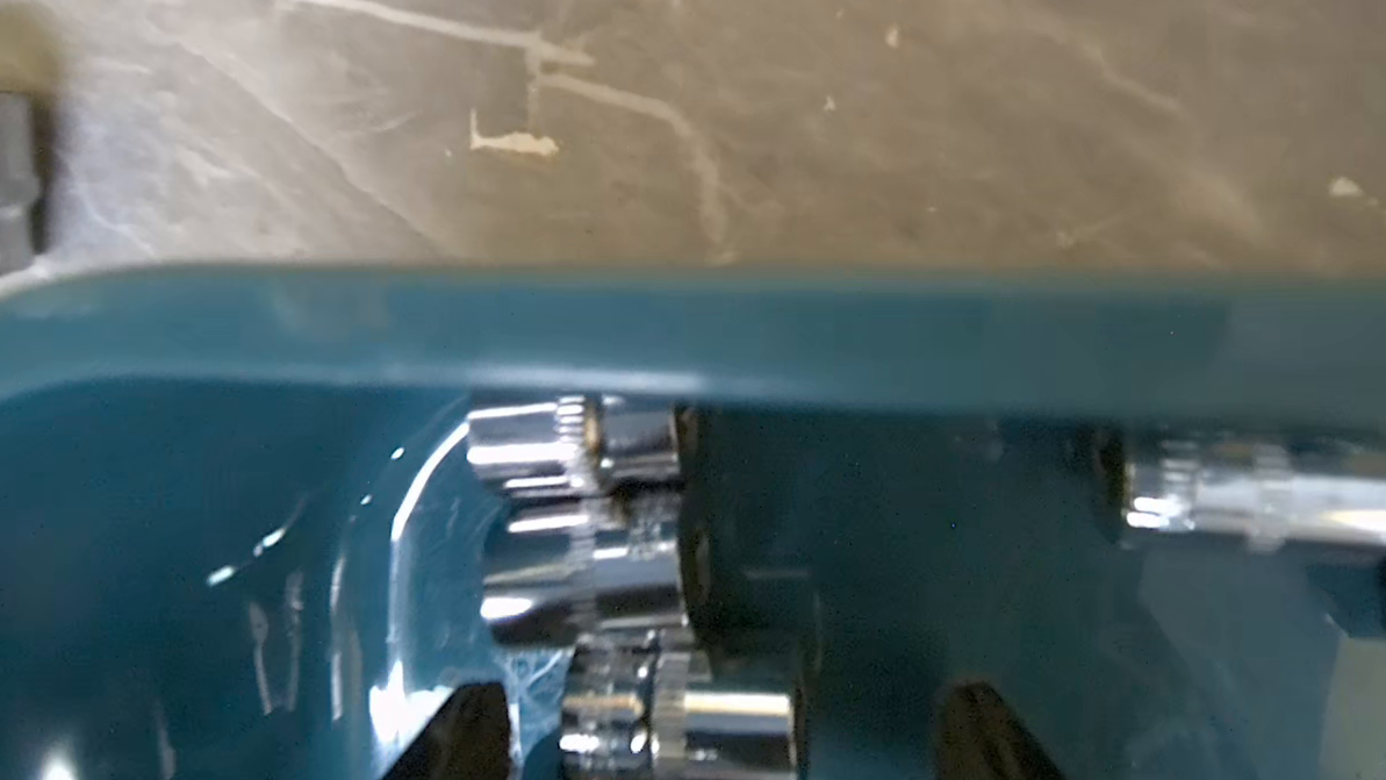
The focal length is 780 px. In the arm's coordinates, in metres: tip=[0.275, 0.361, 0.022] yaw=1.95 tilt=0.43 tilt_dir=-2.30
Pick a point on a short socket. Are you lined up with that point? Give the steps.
Short socket: pixel (687, 737)
Spot straight below the gripper: (703, 726)
Error right in the image: about -0.001 m
Error up in the image: about 0.001 m
Image right, in the arm's axes = (cos(yaw), sin(yaw)) = (cos(1.95), sin(1.95)) = (-0.370, 0.929)
Image up, in the arm's axes = (-sin(yaw), cos(yaw)) = (-0.929, -0.370)
Move = error right * image right + error up * image up = -0.001 * (-0.370, 0.929) + 0.001 * (-0.929, -0.370) = (-0.001, -0.001) m
New position = tip + move = (0.275, 0.361) + (-0.001, -0.001) = (0.274, 0.360) m
Length of the move = sqrt((-0.001)^2 + (-0.001)^2) = 0.001 m
Lined up (within 0.02 m)? 0.001 < 0.02, so yes
